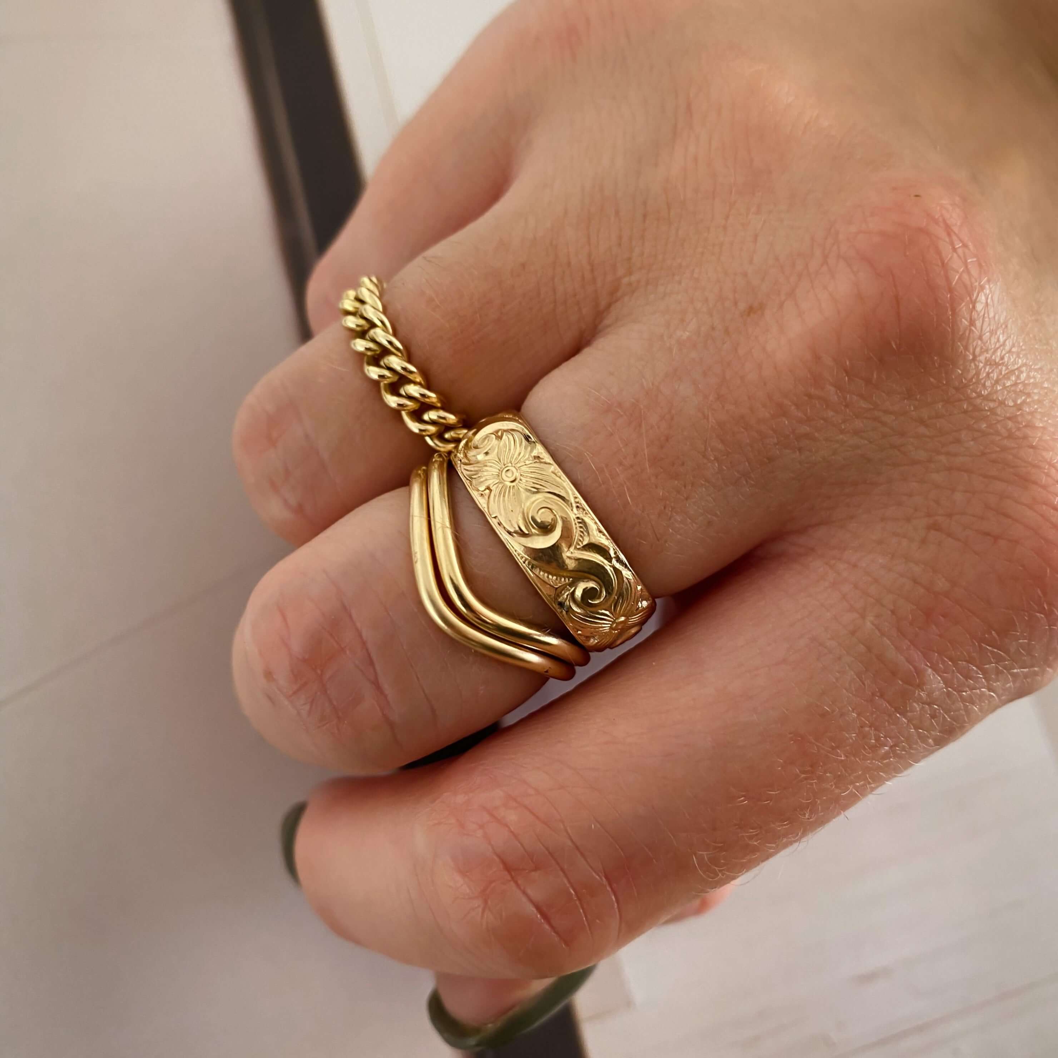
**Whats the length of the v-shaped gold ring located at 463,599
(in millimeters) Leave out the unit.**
20

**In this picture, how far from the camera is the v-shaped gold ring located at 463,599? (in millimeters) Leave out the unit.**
99

